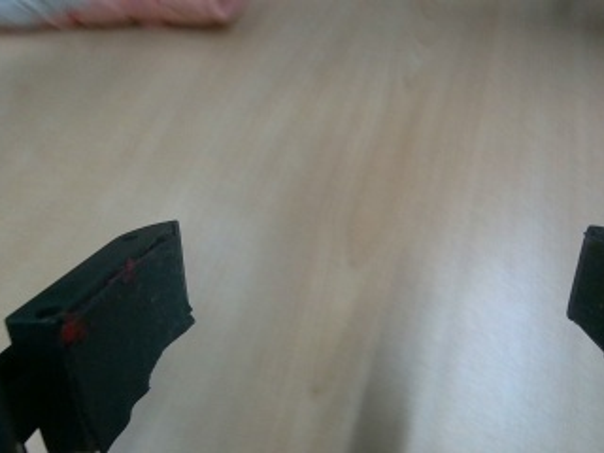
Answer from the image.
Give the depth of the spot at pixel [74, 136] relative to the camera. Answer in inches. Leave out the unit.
9.5
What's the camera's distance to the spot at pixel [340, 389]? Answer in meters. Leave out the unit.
0.162
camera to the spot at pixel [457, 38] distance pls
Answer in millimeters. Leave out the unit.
276
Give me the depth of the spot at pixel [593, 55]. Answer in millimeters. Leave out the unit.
262
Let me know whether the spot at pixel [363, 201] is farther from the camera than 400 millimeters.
no
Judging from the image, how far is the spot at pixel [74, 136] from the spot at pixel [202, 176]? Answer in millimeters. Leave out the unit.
80
